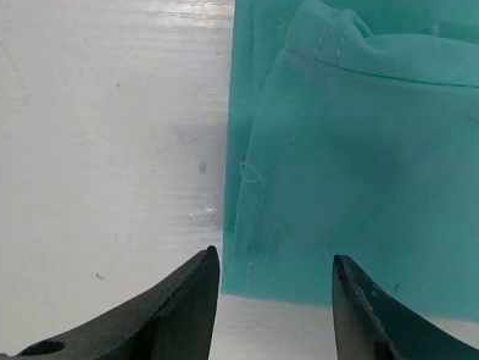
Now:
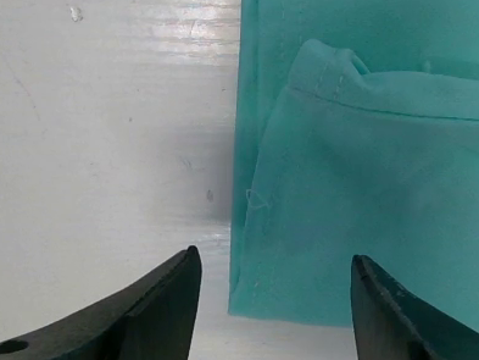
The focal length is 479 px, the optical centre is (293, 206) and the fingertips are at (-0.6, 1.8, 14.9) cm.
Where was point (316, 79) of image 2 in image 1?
[315, 42]
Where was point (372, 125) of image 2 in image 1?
[375, 92]
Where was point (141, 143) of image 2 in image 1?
[131, 110]
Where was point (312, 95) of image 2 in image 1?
[311, 59]
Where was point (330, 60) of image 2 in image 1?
[331, 20]
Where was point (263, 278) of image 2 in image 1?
[258, 257]
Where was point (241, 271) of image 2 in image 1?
[235, 249]
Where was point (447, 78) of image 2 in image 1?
[455, 42]
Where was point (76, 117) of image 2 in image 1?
[61, 82]
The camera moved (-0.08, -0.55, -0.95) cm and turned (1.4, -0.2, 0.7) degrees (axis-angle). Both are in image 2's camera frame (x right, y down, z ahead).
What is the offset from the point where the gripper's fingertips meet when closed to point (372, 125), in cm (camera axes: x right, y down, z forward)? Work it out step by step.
Match in image 1: (375, 92)
Lens distortion: small
Corrected for the turn = (375, 92) rotated by (-1.4, 0.2, -0.7) degrees = (375, 103)
Shift in y = 103 − 125 = -22 px
Pixels from centre = 103 − 206 = -103 px
Depth = (focal length × move down − pixels from centre × move ahead) / shift = (479 × (-0.55) − (-103) × (-0.95)) / (-22) = (-263.45 − 97.85) / (-22) = -361.3 / (-22) = 16.4 cm
Right of the camera = (x − centre x) × depth / focal length = (372 − 293) × 16.4 / 479 = 2.7 cm
Down from the camera = (y − centre y) × depth / focal length = (125 − 206) × 16.4 / 479 = -2.8 cm
From the fingertips = (right, down, depth) − fingertips = (2.7, -2.8, 16.4) − (-0.6, 1.8, 14.9) = (3.3, -4.6, 1.5) cm
Would closing now pinch that exact spot? no
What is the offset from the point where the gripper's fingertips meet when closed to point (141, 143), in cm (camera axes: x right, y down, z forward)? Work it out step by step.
Match in image 1: (131, 110)
Lens distortion: small
Corrected for the turn = (131, 110) rotated by (-1.4, 0.2, -0.7) degrees = (133, 124)
Shift in y = 124 − 143 = -19 px
Pixels from centre = 124 − 206 = -82 px
Depth = (focal length × move down − pixels from centre × move ahead) / shift = (479 × (-0.55) − (-82) × (-0.95)) / (-19) = (-263.45 − 77.9) / (-19) = -341.35 / (-19) = 18.0 cm
Right of the camera = (x − centre x) × depth / focal length = (141 − 293) × 18.0 / 479 = -5.7 cm
Down from the camera = (y − centre y) × depth / focal length = (143 − 206) × 18.0 / 479 = -2.4 cm
From the fingertips = (right, down, depth) − fingertips = (-5.7, -2.4, 18.0) − (-0.6, 1.8, 14.9) = (-5.1, -4.2, 3.1) cm
Would closing now pinch that exact spot? no
